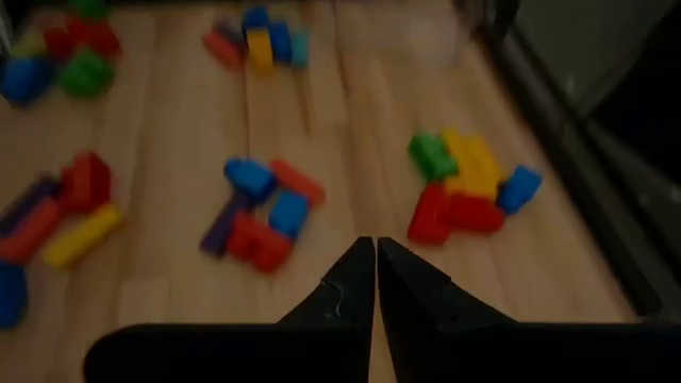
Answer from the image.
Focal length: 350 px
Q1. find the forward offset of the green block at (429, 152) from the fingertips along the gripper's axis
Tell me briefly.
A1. 312 mm.

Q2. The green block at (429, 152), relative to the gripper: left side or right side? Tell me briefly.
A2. My answer: right.

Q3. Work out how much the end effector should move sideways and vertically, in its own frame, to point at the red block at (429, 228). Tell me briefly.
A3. Shift 80 mm right and 109 mm down.

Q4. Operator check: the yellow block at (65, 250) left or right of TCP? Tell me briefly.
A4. Left for the yellow block at (65, 250).

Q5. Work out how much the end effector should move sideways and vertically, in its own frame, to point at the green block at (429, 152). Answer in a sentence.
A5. It's 92 mm right and 44 mm down in the gripper's frame.

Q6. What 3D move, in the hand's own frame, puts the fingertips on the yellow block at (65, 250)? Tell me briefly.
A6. Shift 291 mm left, 119 mm down and 207 mm forward.

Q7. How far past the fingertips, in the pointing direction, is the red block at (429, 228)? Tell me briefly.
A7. Looks like 238 mm.

